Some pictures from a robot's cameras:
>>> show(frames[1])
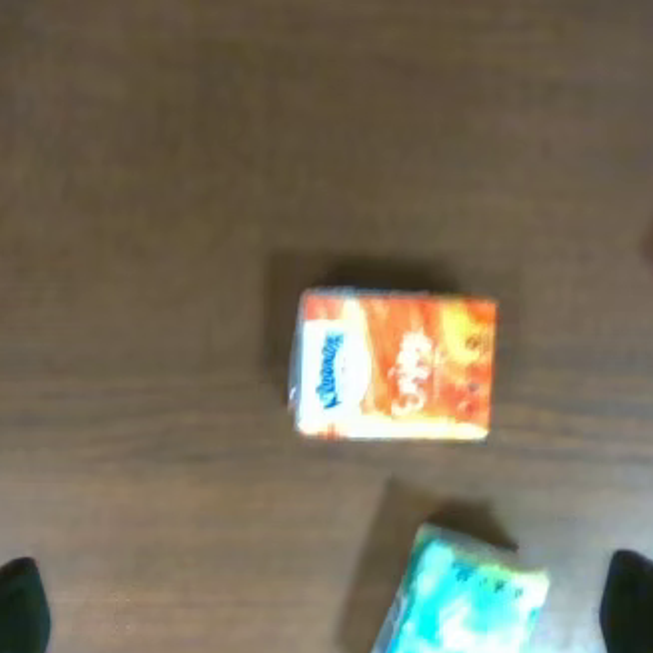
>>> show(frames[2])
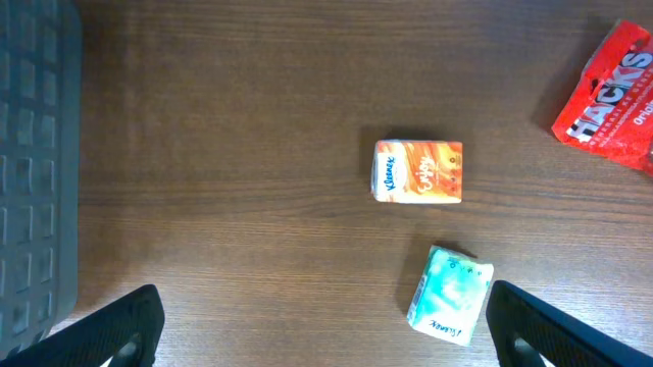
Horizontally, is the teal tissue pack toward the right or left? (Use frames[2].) Right
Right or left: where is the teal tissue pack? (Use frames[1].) Right
